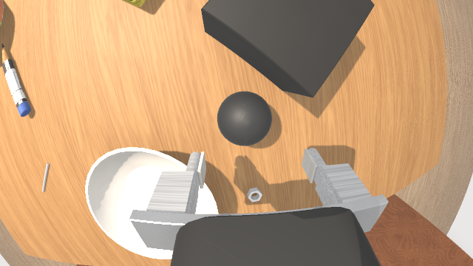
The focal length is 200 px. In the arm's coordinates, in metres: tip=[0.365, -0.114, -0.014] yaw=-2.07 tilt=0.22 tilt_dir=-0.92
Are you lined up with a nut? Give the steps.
Nut: at (254, 197)
Spot straight below the gripper: (248, 145)
Error right in the picture ≈ 0.012 m
Error up in the picture ≈ -0.070 m
Picture right, in the arm's axes = (cos(yaw), sin(yaw)) = (cos(-2.07), sin(-2.07)) = (-0.479, -0.878)
Picture up, in the arm's axes = (-sin(yaw), cos(yaw)) = (0.878, -0.479)
Move = error right × picture right + error up × picture up = 0.012 × (-0.479, -0.878) + (-0.070) × (0.878, -0.479) = (-0.067, 0.023) m
New position = tip + move = (0.365, -0.114) + (-0.067, 0.023) = (0.298, -0.091) m
Length of the move = √((-0.067)² + 0.023²) = 0.071 m
Lined up (within 0.02 m)? 0.071 ≥ 0.02, so no
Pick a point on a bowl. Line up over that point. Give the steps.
Bowl: at (131, 191)
Spot straight below the gripper: (248, 145)
Error right in the picture ≈ -0.117 m
Error up in the picture ≈ -0.055 m
Picture right, in the arm's axes = (cos(yaw), sin(yaw)) = (cos(-2.07), sin(-2.07)) = (-0.479, -0.878)
Picture up, in the arm's axes = (-sin(yaw), cos(yaw)) = (0.878, -0.479)
Move = error right × picture right + error up × picture up = -0.117 × (-0.479, -0.878) + (-0.055) × (0.878, -0.479) = (0.008, 0.129) m
New position = tip + move = (0.365, -0.114) + (0.008, 0.129) = (0.373, 0.015) m
Length of the move = √(0.008² + 0.129²) = 0.129 m
Already lined up (within 0.02 m)? 0.129 ≥ 0.02, so no
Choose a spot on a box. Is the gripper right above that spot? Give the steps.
Box: at (287, 36)
Spot straight below the gripper: (248, 145)
Error right in the picture ≈ 0.020 m
Error up in the picture ≈ 0.075 m
Picture right, in the arm's axes = (cos(yaw), sin(yaw)) = (cos(-2.07), sin(-2.07)) = (-0.479, -0.878)
Picture up, in the arm's axes = (-sin(yaw), cos(yaw)) = (0.878, -0.479)
Move = error right × picture right + error up × picture up = 0.020 × (-0.479, -0.878) + 0.075 × (0.878, -0.479) = (0.056, -0.053) m
New position = tip + move = (0.365, -0.114) + (0.056, -0.053) = (0.421, -0.167) m
Length of the move = √(0.056² + (-0.053)²) = 0.077 m
Lined up (within 0.02 m)? 0.077 ≥ 0.02, so no
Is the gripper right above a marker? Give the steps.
Marker: at (19, 93)
Spot straight below the gripper: (248, 145)
Error right in the picture ≈ -0.256 m
Error up in the picture ≈ 0.064 m
Picture right, in the arm's axes = (cos(yaw), sin(yaw)) = (cos(-2.07), sin(-2.07)) = (-0.479, -0.878)
Picture up, in the arm's axes = (-sin(yaw), cos(yaw)) = (0.878, -0.479)
Move = error right × picture right + error up × picture up = -0.256 × (-0.479, -0.878) + 0.064 × (0.878, -0.479) = (0.179, 0.194) m
New position = tip + move = (0.365, -0.114) + (0.179, 0.194) = (0.544, 0.080) m
Length of the move = √(0.179² + 0.194²) = 0.264 m
Lined up (within 0.02 m)? 0.264 ≥ 0.02, so no
